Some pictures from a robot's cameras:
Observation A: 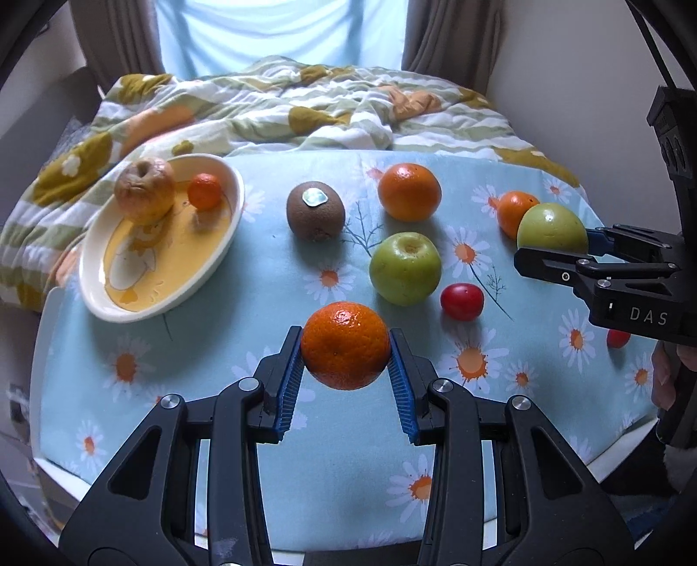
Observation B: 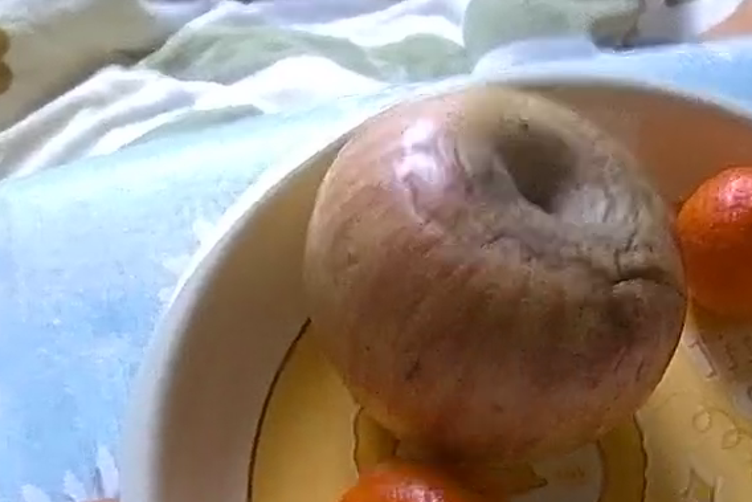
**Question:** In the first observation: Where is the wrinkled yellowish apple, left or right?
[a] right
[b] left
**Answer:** b

